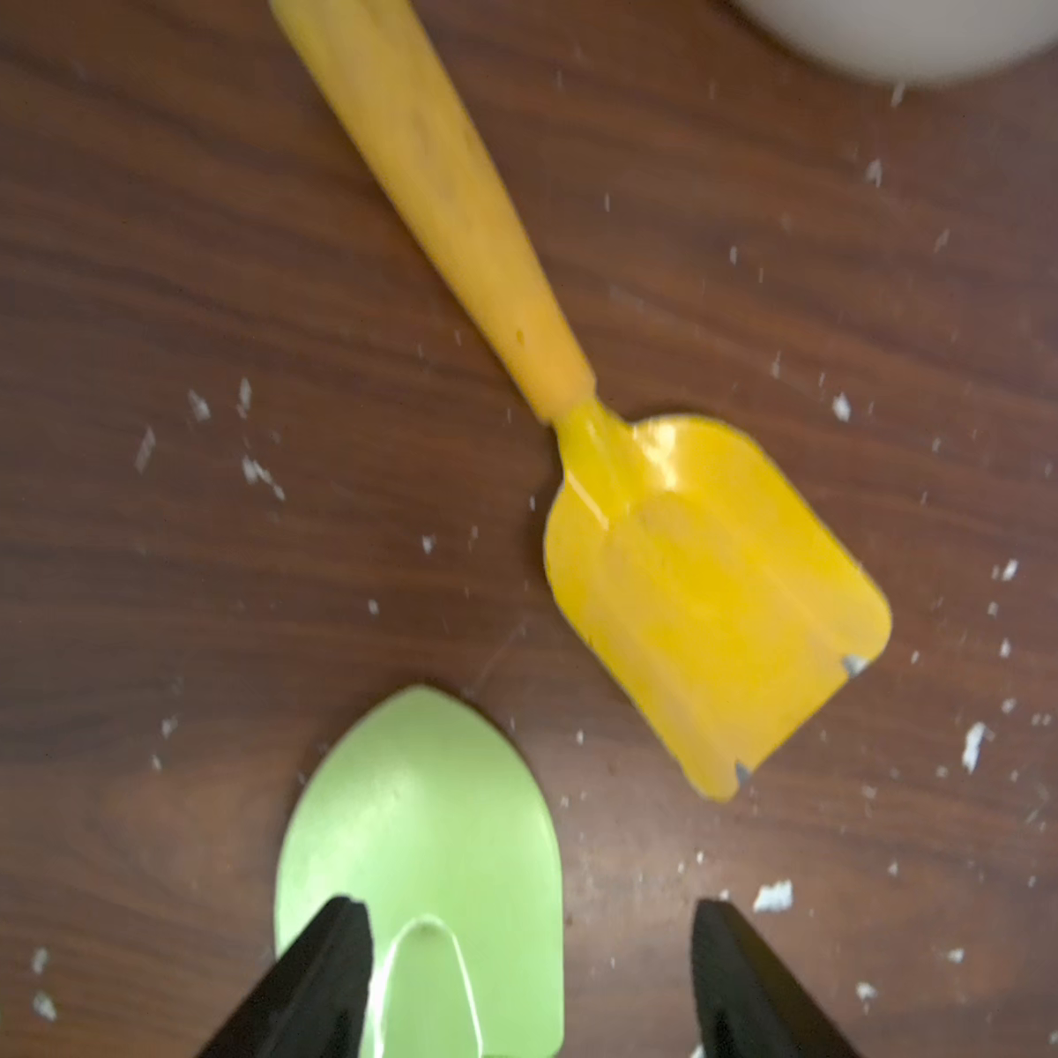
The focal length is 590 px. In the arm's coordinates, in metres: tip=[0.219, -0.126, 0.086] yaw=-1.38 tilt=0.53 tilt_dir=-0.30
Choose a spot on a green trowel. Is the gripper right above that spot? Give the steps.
Green trowel: pixel (417, 853)
Going straight down, the gripper lands at: (460, 772)
Error right in the image ≈ -0.011 m
Error up in the image ≈ -0.020 m
Image right, in the arm's axes = (cos(yaw), sin(yaw)) = (cos(-1.38), sin(-1.38)) = (0.190, -0.982)
Image up, in the arm's axes = (-sin(yaw), cos(yaw)) = (0.982, 0.190)
Move = error right × image right + error up × image up = -0.011 × (0.190, -0.982) + (-0.020) × (0.982, 0.190) = (-0.022, 0.007) m
New position = tip + move = (0.219, -0.126) + (-0.022, 0.007) = (0.197, -0.119) m
Distance to move = √((-0.022)² + 0.007²) = 0.023 m
Lined up (within 0.02 m)? 0.023 ≥ 0.02, so no
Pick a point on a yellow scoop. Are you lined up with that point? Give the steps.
Yellow scoop: pixel (701, 586)
Going straight down, the gripper lands at: (460, 772)
Error right in the image ≈ 0.069 m
Error up in the image ≈ 0.045 m
Image right, in the arm's axes = (cos(yaw), sin(yaw)) = (cos(-1.38), sin(-1.38)) = (0.190, -0.982)
Image up, in the arm's axes = (-sin(yaw), cos(yaw)) = (0.982, 0.190)
Move = error right × image right + error up × image up = 0.069 × (0.190, -0.982) + 0.045 × (0.982, 0.190) = (0.057, -0.059) m
New position = tip + move = (0.219, -0.126) + (0.057, -0.059) = (0.276, -0.185) m
Distance to move = √(0.057² + (-0.059)²) = 0.082 m
Lined up (within 0.02 m)? 0.082 ≥ 0.02, so no
